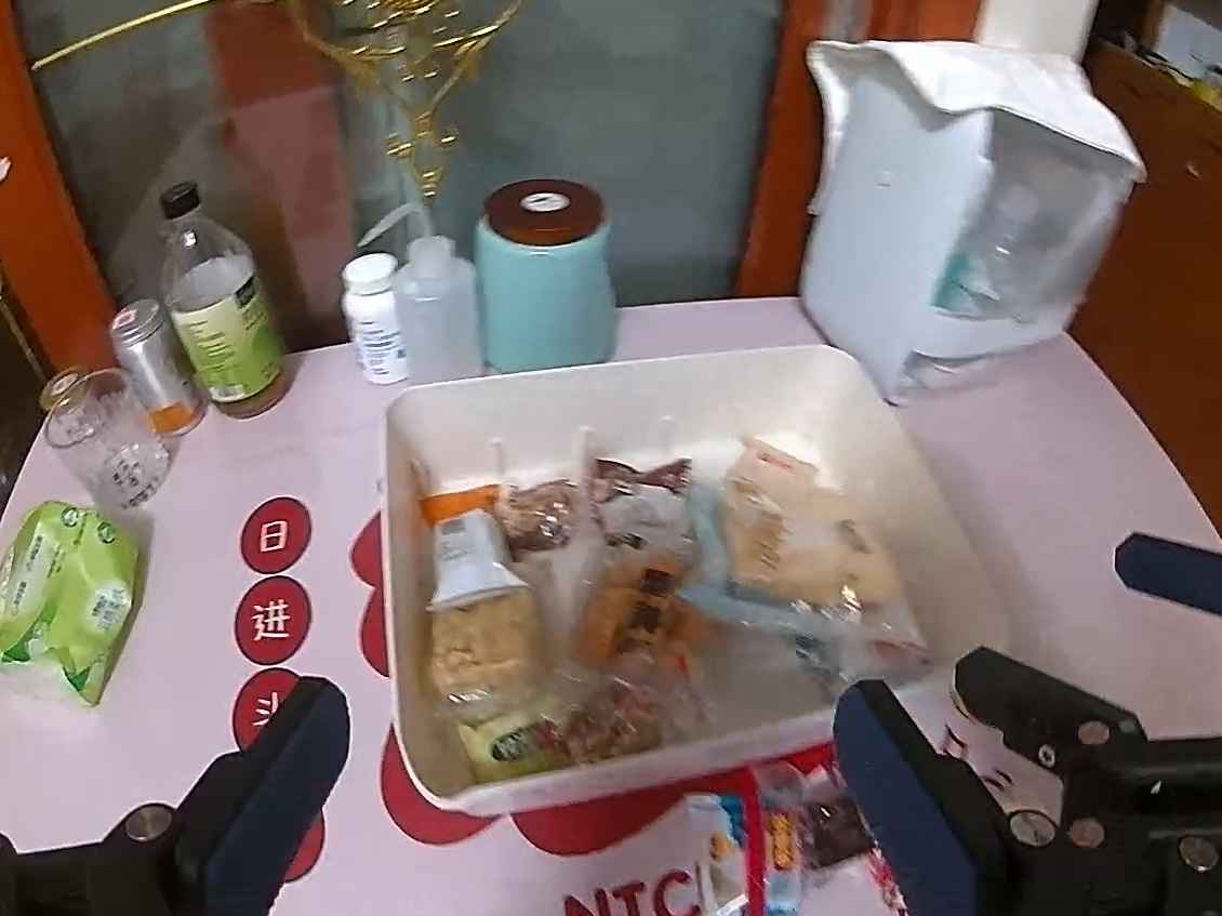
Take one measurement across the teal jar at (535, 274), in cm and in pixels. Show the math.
Real size ≈ 9.4 cm
Edge pixels: (479, 279), (608, 268)
Apparent size = √((608 - 479)² + (279 - 268)²) = 129 px
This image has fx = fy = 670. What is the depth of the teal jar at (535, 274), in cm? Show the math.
Depth = focal length · real size / apparent size = 670 · 9.4 / 129 = 48.8 cm
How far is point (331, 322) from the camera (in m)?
0.570
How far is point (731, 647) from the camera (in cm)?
38.8
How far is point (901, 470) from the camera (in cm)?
38.7
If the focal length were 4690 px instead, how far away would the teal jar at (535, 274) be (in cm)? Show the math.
Depth = focal length · real size / apparent size = 4690 · 9.4 / 129 = 341.8 cm
